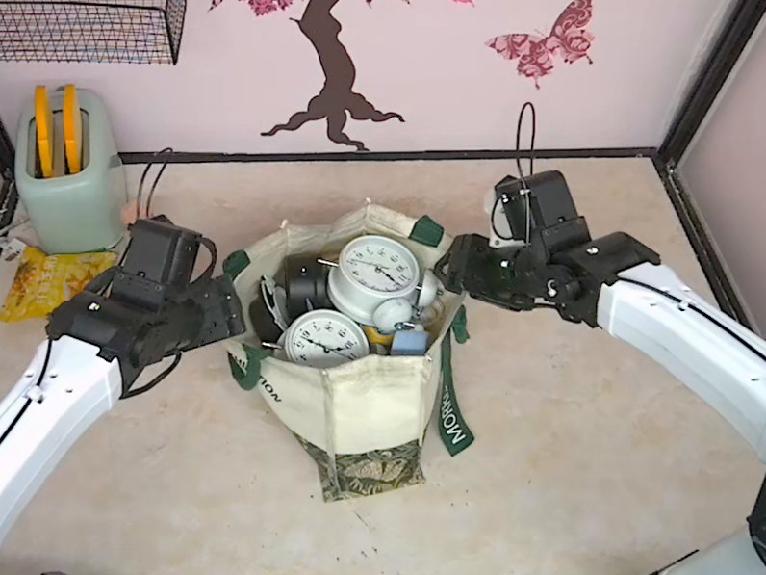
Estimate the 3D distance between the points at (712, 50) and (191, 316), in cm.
94.6
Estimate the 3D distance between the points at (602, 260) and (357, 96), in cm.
65.4
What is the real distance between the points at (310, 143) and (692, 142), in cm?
67.4
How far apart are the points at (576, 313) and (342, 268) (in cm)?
30.7
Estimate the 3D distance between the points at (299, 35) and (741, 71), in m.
0.699
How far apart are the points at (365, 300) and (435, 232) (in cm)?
12.3
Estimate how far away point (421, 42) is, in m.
1.130
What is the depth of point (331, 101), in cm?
121.3
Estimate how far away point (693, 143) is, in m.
1.231
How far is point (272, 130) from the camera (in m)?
1.247
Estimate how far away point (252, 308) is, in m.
0.927
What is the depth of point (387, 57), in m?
1.150
